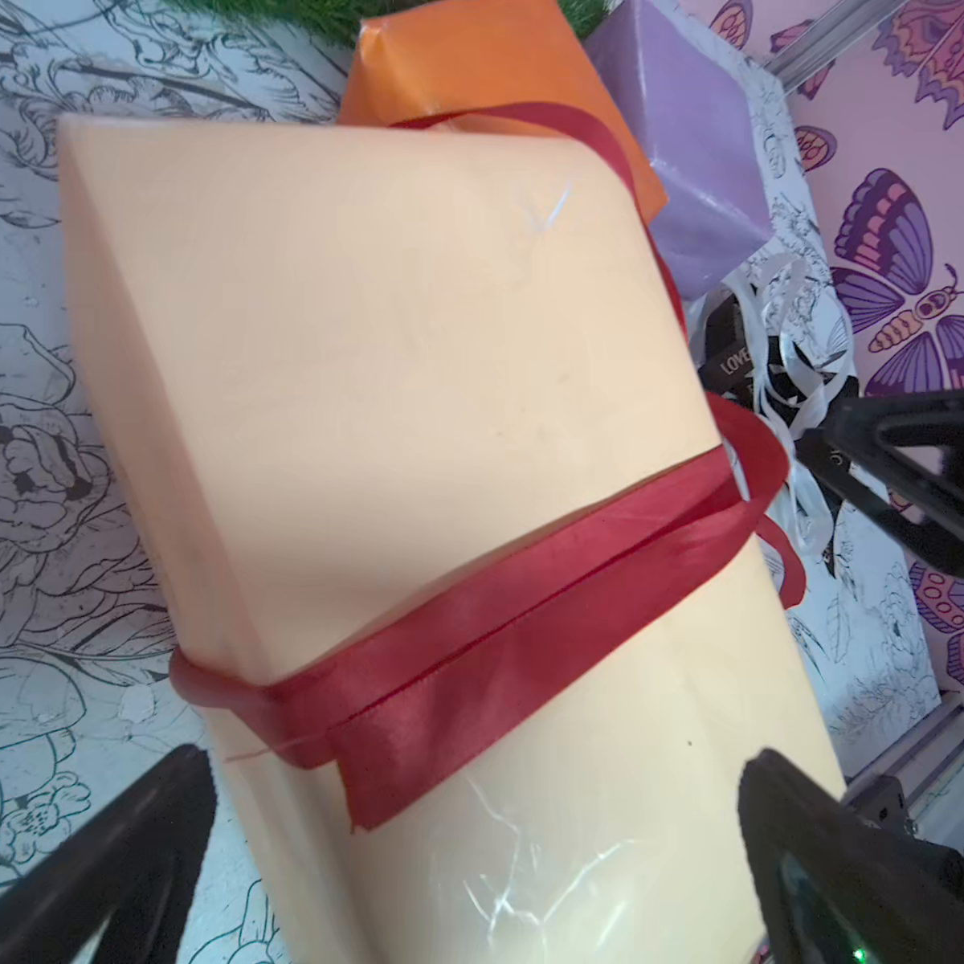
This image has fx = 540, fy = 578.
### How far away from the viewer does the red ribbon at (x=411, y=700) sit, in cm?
11cm.

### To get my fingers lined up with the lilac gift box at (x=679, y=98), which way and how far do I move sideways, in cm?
13cm to the right.

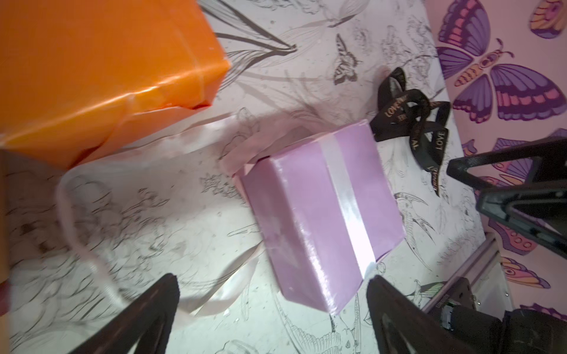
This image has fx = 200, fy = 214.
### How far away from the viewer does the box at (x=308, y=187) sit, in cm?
16cm.

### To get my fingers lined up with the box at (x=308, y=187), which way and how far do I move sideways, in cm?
3cm to the right.

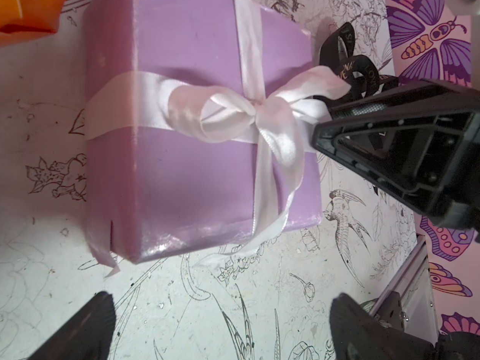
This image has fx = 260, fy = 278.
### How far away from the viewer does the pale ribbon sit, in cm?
12cm.

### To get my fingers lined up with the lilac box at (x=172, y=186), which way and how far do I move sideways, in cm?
2cm to the left.

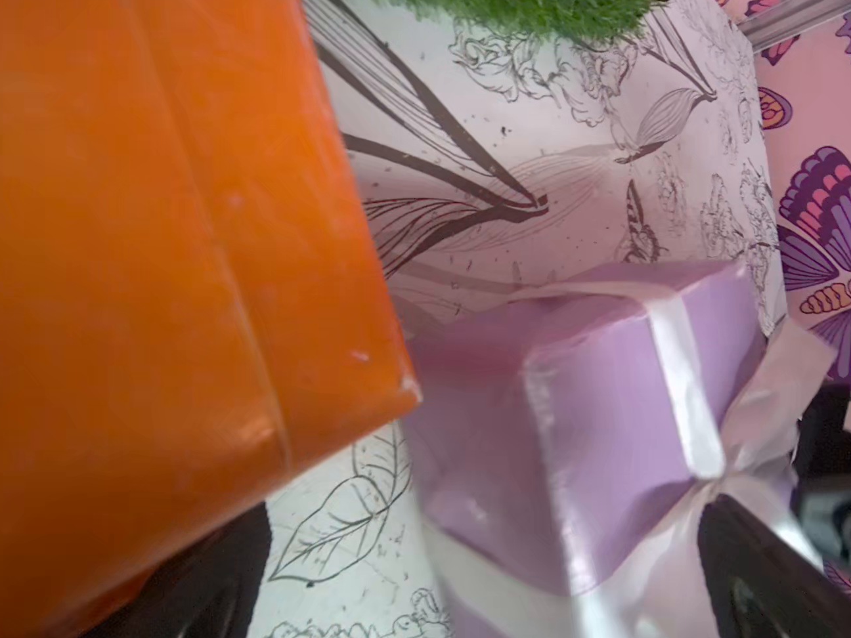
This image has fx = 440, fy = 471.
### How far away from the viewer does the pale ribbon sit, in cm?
12cm.

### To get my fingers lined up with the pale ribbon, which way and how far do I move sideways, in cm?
4cm to the right.

